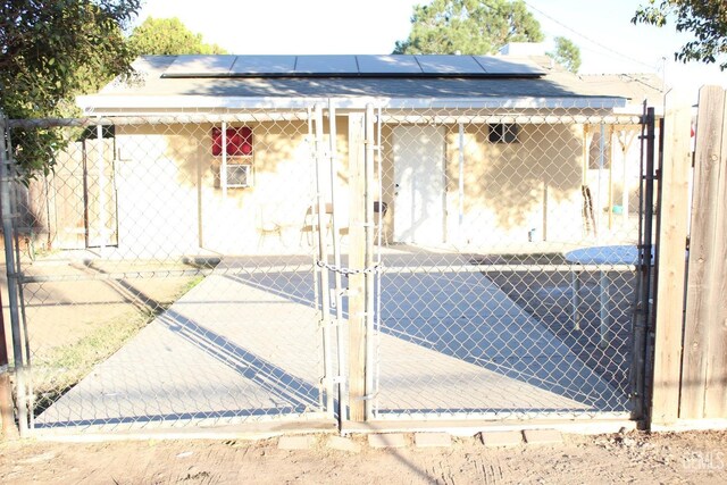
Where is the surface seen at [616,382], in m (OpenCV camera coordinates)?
(1.91, 1.05, 5.44)

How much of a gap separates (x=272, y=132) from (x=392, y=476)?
10.4m

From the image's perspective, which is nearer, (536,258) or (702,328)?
(702,328)

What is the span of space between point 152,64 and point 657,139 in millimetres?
13575

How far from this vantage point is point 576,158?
14547 millimetres

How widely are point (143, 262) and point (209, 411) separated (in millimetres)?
8342

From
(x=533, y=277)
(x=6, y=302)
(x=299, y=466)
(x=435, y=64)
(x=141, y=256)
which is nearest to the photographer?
(x=299, y=466)

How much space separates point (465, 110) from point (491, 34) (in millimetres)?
30467

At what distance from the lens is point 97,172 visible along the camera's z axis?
47.1 ft

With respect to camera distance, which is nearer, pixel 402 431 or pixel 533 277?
pixel 402 431

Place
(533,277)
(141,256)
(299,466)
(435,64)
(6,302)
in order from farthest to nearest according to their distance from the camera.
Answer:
(435,64) > (141,256) > (533,277) > (6,302) > (299,466)

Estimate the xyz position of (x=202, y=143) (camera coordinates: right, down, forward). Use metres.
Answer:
(-3.02, -1.85, 13.53)

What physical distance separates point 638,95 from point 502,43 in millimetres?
23301

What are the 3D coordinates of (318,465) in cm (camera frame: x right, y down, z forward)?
(-25, 126, 408)

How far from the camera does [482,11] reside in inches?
1610

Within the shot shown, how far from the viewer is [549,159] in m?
14.3

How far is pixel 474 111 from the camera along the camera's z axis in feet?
42.4

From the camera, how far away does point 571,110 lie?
43.0 feet

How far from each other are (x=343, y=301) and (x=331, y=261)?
206cm

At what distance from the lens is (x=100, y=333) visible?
7.38m

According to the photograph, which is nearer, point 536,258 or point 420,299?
point 420,299

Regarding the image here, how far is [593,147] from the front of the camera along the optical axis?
952 inches

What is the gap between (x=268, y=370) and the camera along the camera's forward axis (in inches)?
229
